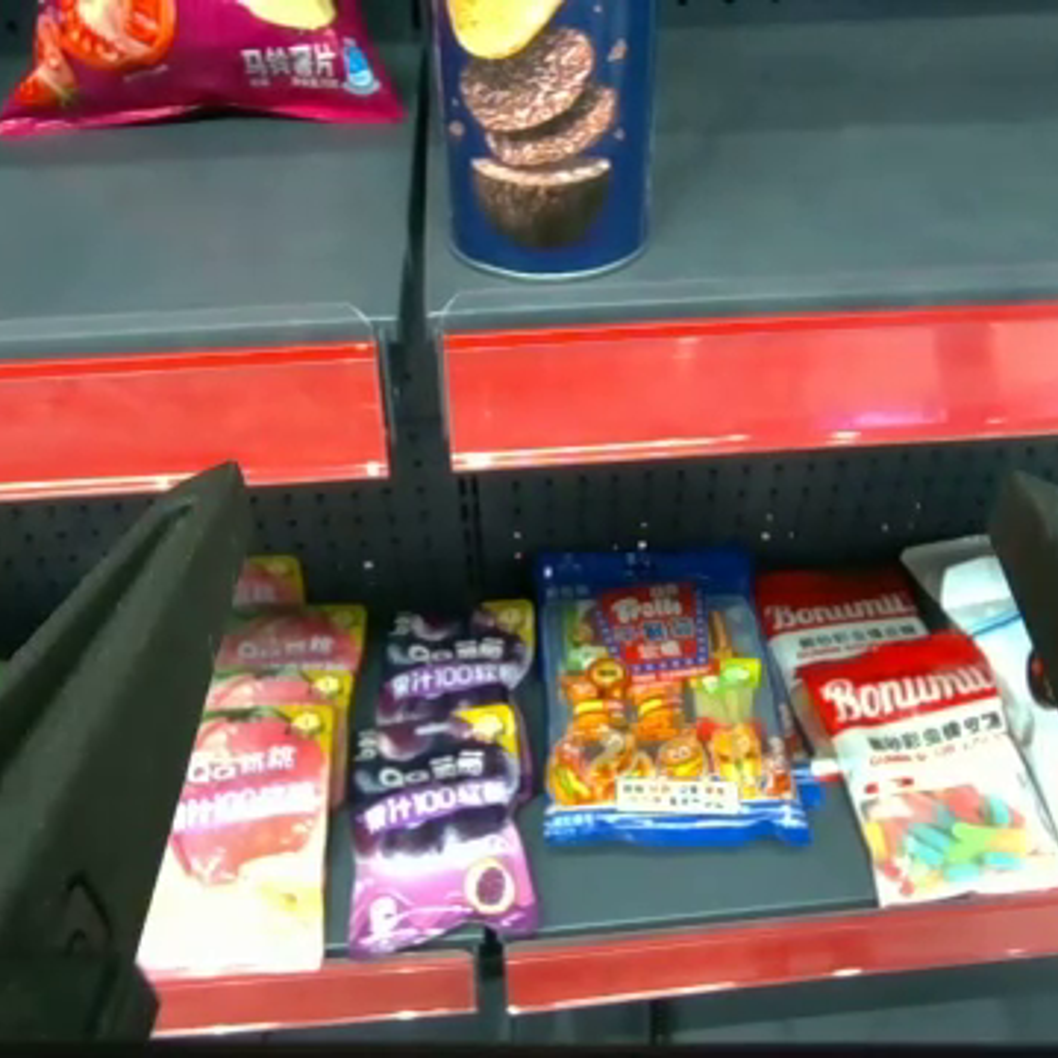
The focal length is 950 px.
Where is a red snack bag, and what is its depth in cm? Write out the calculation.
Position in the image: (139, 60)
Endpoints: (34, 67), (375, 56)
Size in pixels = √((375 - 34)² + (67 - 56)²) = 341 px
Physical size ≈ 14.0 cm
Distance from the camera = focal length · physical size / size in pixels = 950 · 14.0 / 341 = 39.0 cm
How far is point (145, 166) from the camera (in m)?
0.376
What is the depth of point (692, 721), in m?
0.633
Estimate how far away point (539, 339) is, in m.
0.273
